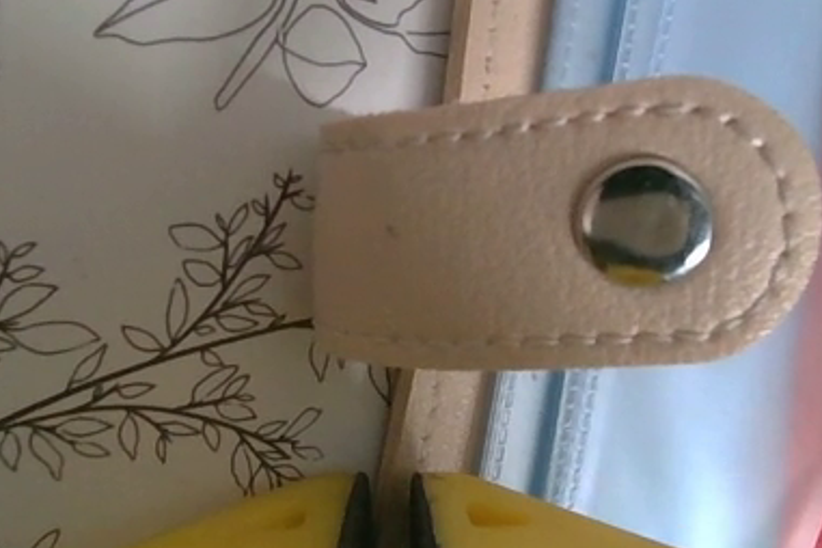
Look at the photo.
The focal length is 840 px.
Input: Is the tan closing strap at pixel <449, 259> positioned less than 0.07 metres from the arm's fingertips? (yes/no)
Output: yes
